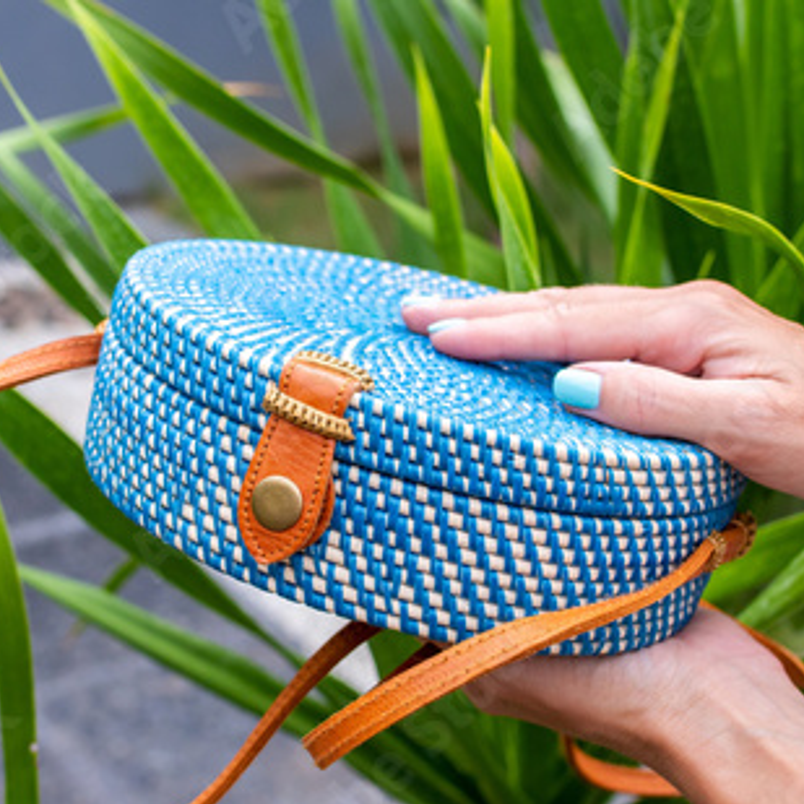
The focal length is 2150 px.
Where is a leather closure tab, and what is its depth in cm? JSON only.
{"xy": [297, 456], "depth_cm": 64.5}
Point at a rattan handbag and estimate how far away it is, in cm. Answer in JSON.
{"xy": [357, 490], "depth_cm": 64.7}
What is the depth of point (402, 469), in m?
0.639
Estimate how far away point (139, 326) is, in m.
0.687
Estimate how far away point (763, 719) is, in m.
0.693
